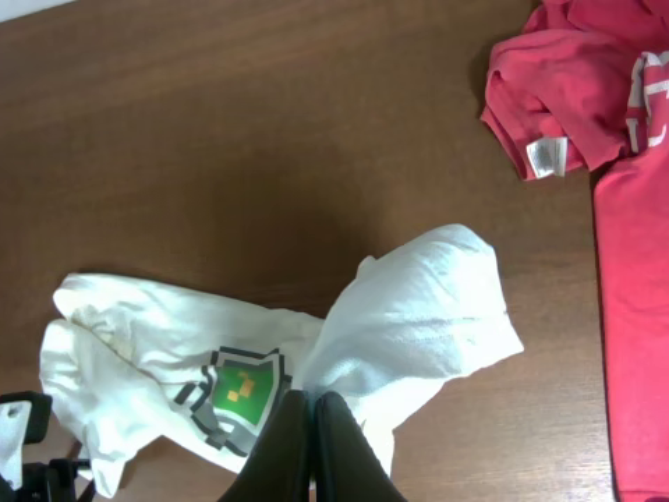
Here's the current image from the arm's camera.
The spot at pixel (x=254, y=381) is less than 0.2 meters from camera, true? no
The spot at pixel (x=344, y=207) is less than 0.9 meters from camera, true? yes
The spot at pixel (x=127, y=247) is less than 0.2 meters from camera, true? no
The spot at pixel (x=17, y=290) is less than 0.4 meters from camera, true? no
The spot at pixel (x=318, y=180) is less than 0.3 meters from camera, true? no
The spot at pixel (x=289, y=317) is less than 0.8 meters from camera, true? yes
